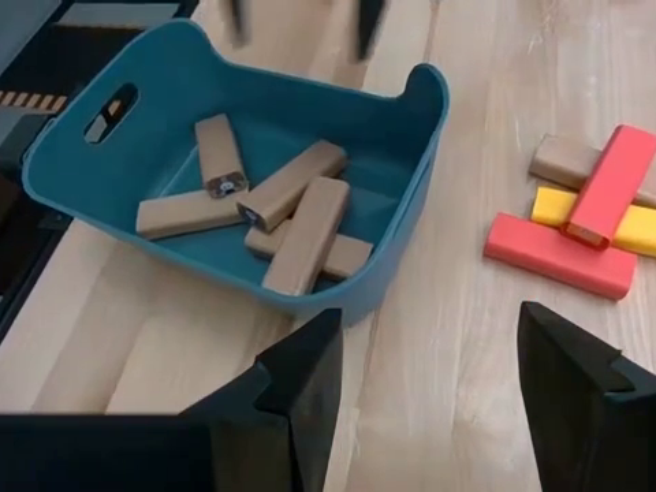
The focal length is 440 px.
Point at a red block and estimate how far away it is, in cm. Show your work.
Location: (607, 193)
Opposite edges: (592, 175), (633, 196)
Size in pixels = sqrt((633 - 592)^2 + (196 - 175)^2) = 46 px
True size: about 2.3 cm
Distance from the camera = focal length * true size / size in pixels = 440 * 2.3 / 46 = 22.0 cm
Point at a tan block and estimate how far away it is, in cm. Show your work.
Location: (268, 204)
Opposite edges: (248, 219), (342, 149)
Size in pixels = sqrt((342 - 248)^2 + (219 - 149)^2) = 117 px
True size: about 7.5 cm
Distance from the camera = focal length * true size / size in pixels = 440 * 7.5 / 117 = 28.2 cm
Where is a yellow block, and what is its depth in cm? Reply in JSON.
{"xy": [651, 227], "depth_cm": 23.4}
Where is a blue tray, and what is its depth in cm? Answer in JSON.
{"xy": [92, 179], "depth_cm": 26.6}
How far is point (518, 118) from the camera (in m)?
0.30
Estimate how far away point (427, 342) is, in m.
0.24
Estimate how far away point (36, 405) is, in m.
0.25
